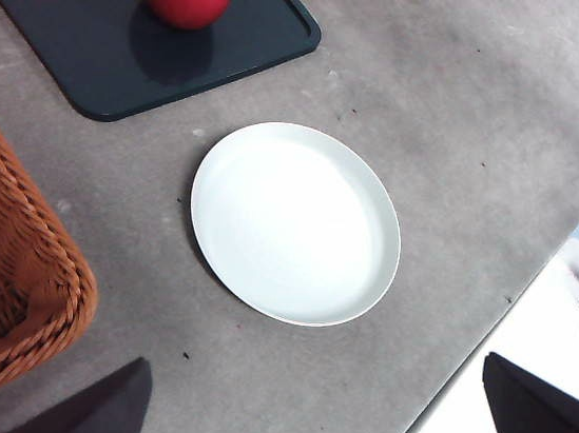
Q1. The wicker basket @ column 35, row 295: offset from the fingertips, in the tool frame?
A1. 17.1 centimetres to the left, 5.4 centimetres down and 15.7 centimetres forward.

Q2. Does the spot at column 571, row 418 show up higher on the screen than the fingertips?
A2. No.

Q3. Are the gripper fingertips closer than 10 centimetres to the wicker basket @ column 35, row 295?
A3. No.

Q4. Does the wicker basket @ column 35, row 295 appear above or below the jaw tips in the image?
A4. Above.

